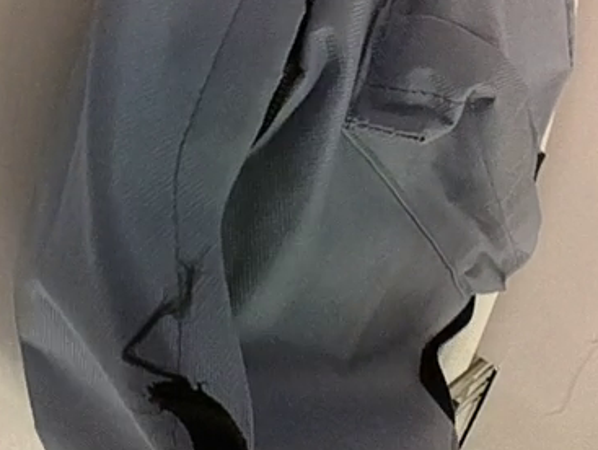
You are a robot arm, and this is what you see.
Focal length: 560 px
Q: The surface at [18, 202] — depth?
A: The depth is 7.1 in.
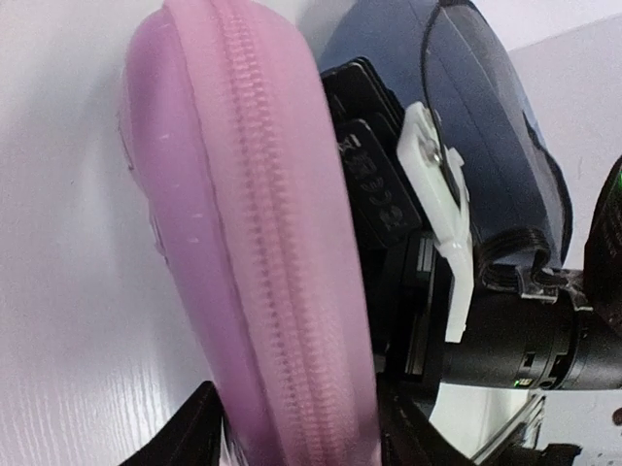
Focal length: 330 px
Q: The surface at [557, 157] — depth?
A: The depth is 20.0 in.
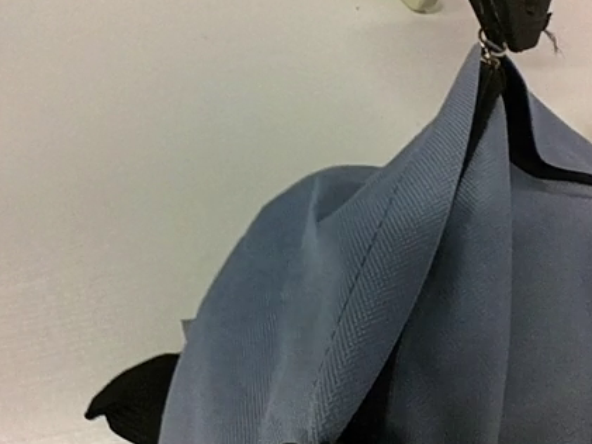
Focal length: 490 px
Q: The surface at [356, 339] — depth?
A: The depth is 4.1 in.
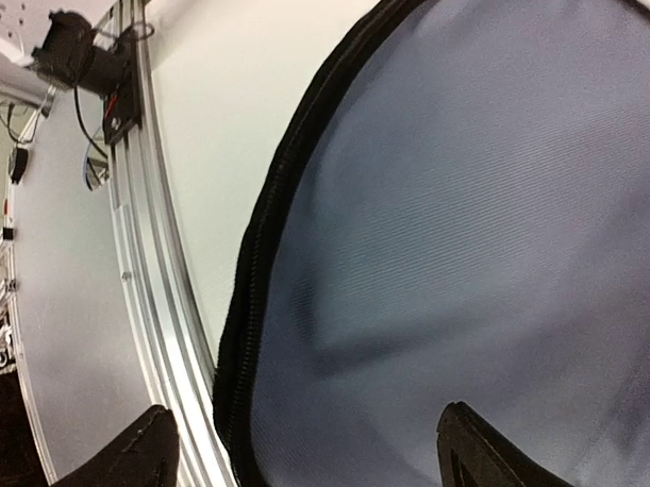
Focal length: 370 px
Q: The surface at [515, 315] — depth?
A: The depth is 7.5 in.
